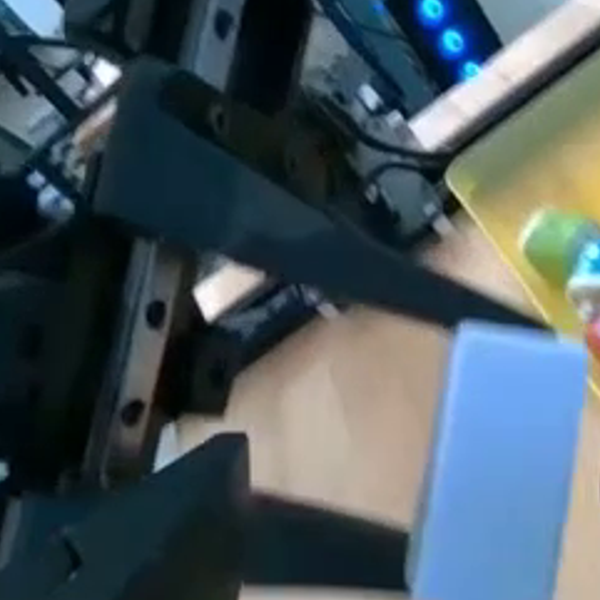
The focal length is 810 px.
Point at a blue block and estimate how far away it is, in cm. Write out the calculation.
Position in the image: (499, 481)
Edge pixels: (431, 464), (569, 487)
Span in pixels = √((569 − 431)² + (487 − 464)²) = 140 px
Real span ≈ 1.6 cm
Distance from the camera = focal length × real span / span in pixels = 810 × 1.6 / 140 = 9.3 cm
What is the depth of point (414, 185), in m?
0.619
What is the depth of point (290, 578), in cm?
12.8
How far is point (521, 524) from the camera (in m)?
0.093
